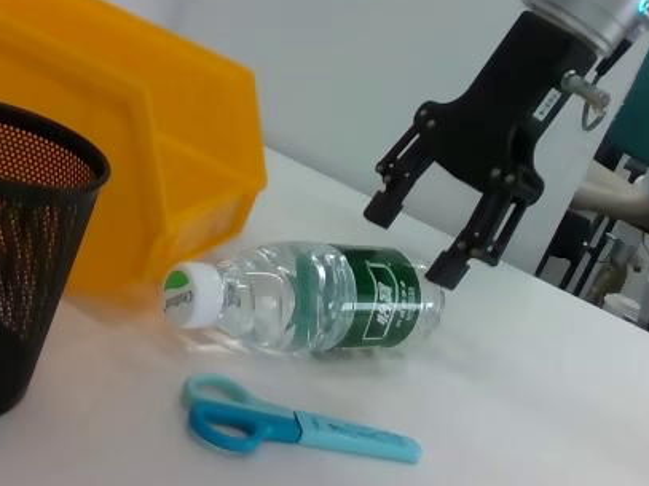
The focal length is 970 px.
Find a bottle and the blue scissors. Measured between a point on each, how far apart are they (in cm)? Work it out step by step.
Bottle: pixel (294, 295), depth ≈ 50.9 cm
Blue scissors: pixel (238, 410), depth ≈ 44.3 cm
Offset across the image ≈ 4.9 cm
Depth offset = 50.9 - 44.3 = 6.6 cm
Straight-line distance = sqrt(offset across the image^2 + depth offset^2) = sqrt(4.9^2 + 6.6^2) = 8.2 cm
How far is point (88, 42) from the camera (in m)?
0.607
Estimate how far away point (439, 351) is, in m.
0.614
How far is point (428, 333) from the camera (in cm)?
59.1
